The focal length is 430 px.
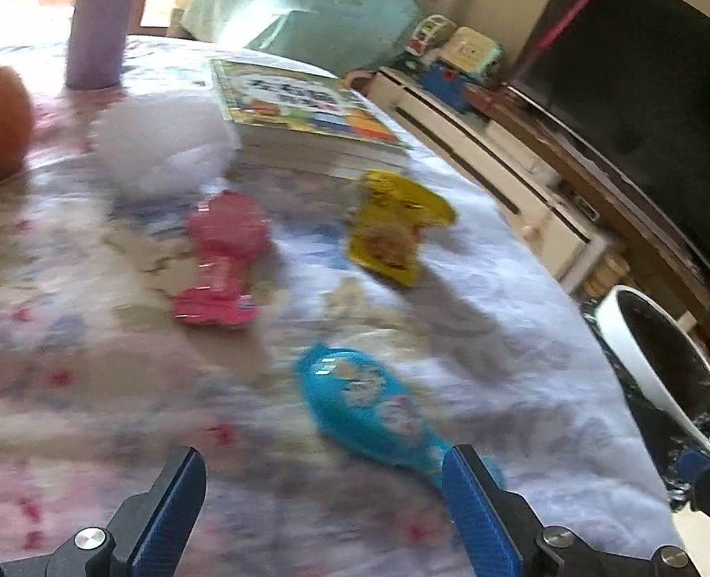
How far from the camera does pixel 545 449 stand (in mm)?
197

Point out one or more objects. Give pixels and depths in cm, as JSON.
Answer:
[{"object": "yellow wrapper", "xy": [398, 227], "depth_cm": 24.3}, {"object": "blue packet", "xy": [367, 408], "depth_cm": 16.1}, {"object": "black bin", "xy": [667, 352], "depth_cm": 38.3}, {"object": "pink packet", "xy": [224, 255], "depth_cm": 20.1}, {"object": "white fluffy ball", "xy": [165, 143], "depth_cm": 21.5}]

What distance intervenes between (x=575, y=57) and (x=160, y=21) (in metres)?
2.06

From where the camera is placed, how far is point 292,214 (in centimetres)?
26.6

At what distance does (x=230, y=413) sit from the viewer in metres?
0.15

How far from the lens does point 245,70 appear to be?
0.37 metres

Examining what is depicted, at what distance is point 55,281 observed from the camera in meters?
0.16

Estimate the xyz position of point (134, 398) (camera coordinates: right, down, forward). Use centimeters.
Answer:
(-8.0, 3.9, 13.9)

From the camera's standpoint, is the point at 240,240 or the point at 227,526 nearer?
the point at 227,526

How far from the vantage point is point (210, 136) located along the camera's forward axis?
23.3 cm

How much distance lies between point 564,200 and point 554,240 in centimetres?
15.5

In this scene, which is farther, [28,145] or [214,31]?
[214,31]

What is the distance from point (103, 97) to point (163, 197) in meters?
0.18

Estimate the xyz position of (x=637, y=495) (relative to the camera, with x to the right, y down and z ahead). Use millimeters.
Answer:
(177, 118, 199)

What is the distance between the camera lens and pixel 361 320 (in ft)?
0.69

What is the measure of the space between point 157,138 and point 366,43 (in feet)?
5.51

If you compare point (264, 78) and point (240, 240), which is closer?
point (240, 240)

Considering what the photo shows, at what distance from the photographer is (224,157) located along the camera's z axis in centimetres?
24.2
